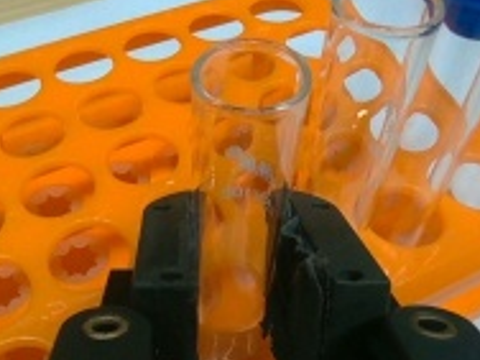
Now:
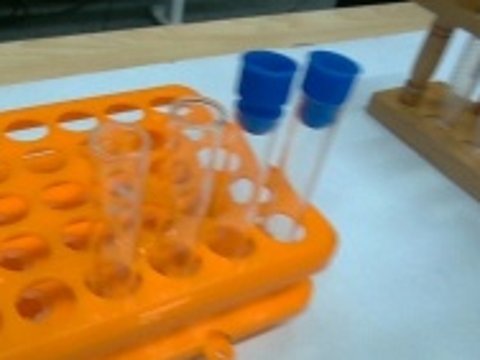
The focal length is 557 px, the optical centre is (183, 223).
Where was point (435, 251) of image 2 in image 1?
out of view
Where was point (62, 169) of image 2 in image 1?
[138, 118]
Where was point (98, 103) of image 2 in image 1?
[178, 17]
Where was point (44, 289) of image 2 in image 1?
hidden
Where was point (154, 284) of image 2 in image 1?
hidden
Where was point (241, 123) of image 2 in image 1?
[453, 20]
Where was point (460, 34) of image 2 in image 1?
out of view
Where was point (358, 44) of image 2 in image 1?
out of view
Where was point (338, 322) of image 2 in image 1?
out of view
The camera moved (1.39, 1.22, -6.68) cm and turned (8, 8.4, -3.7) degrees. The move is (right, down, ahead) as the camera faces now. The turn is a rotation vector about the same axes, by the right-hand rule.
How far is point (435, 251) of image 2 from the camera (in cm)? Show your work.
Match in image 1: out of view, so can't triangulate
Estimated depth ~ 28.1 cm
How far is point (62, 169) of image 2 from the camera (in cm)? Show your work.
Match in image 1: (138, 118)
Lens distortion: small
With the camera's turn undone = (138, 118) rotated by (-8, -8.4, 3.7) degrees = (60, 190)
Disparity in y = 190 - 169 = 21 px
Pixels from centre = 190 - 223 = -33 px
Depth = (focal length * move down - pixels from centre * move ahead) / disparity = (557 * 1.22 - (-33) * (-6.68)) / 21 = (679.54 - 220.44) / 21 = 459.1 / 21 = 21.9 cm
